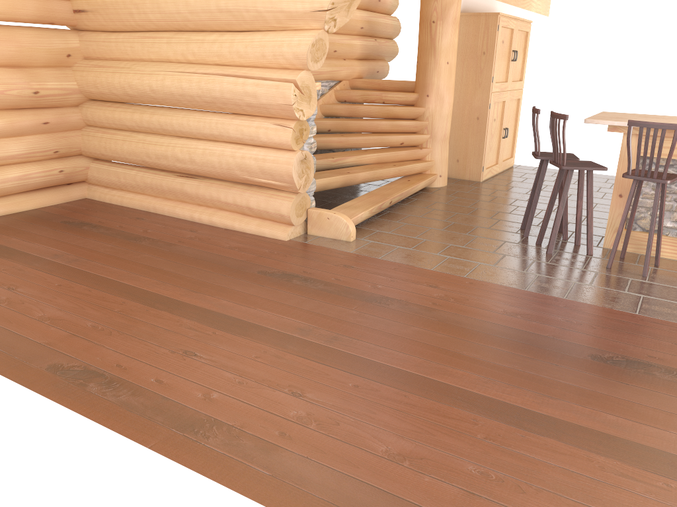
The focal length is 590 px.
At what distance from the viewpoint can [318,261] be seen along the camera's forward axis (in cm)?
527

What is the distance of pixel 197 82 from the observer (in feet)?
19.2

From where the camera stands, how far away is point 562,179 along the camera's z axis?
19.6 feet

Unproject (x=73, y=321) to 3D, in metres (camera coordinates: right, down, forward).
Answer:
(-1.79, 0.46, 3.97)

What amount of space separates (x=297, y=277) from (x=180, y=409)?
2000mm

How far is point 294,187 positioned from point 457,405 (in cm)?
311

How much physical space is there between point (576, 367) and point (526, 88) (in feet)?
33.4

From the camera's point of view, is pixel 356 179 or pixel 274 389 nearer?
pixel 274 389

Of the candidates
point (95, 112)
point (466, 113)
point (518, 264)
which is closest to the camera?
point (518, 264)

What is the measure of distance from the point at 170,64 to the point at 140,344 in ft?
11.9

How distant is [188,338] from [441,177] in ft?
18.2

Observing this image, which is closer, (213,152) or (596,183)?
(213,152)

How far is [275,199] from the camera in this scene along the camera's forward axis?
19.2 ft

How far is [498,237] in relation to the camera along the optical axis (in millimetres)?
6159

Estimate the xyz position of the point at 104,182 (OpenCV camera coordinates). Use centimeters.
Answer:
(-284, -86, 713)

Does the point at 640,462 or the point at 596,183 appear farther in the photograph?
the point at 596,183

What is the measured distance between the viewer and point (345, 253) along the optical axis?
18.1 feet

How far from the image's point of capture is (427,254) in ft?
18.2

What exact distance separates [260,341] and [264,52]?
303 centimetres

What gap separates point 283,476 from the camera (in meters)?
2.57

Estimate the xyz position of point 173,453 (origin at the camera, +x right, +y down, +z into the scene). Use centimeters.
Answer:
(-76, 92, 270)

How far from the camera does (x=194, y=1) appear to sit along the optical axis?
575 cm

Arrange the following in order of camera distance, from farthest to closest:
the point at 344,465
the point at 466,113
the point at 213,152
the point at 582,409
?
the point at 466,113 > the point at 213,152 > the point at 582,409 > the point at 344,465
